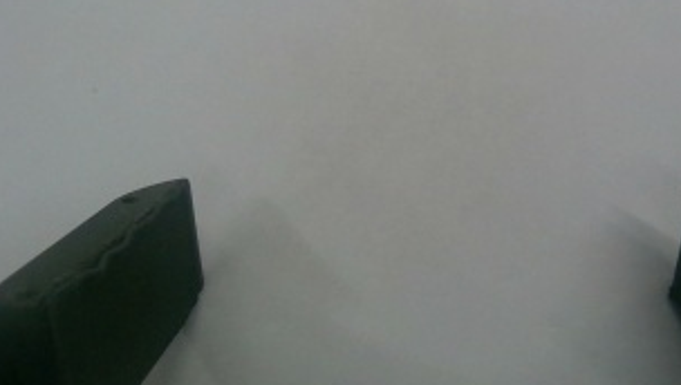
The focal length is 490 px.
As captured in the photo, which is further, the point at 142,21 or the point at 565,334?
the point at 142,21

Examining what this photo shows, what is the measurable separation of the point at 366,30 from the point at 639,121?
0.234 ft

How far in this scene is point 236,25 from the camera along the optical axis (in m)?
0.130

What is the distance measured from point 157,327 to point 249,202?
3.9 cm

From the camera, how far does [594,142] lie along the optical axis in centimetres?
10.7

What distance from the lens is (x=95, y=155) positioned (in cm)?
11.9

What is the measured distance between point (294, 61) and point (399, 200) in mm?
46

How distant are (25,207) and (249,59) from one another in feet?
0.198

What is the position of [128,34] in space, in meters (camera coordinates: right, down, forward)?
(-0.055, -0.042, 0.132)

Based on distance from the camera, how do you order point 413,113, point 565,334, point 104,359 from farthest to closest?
point 413,113
point 565,334
point 104,359

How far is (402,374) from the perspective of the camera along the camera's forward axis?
0.093 m

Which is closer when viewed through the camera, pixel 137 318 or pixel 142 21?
pixel 137 318

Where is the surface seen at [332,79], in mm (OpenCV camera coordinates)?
(-2, -28, 121)

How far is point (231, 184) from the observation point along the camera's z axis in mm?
113

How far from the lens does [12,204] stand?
116 millimetres

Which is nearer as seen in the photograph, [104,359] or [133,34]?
[104,359]

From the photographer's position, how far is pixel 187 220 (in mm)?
84

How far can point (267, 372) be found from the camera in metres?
0.097

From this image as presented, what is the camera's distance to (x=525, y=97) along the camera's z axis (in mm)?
113

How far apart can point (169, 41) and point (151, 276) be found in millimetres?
78

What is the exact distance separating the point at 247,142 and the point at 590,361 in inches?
3.40

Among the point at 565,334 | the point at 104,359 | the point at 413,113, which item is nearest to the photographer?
the point at 104,359

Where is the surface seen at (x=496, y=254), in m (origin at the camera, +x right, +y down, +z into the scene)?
(0.033, 0.013, 0.100)
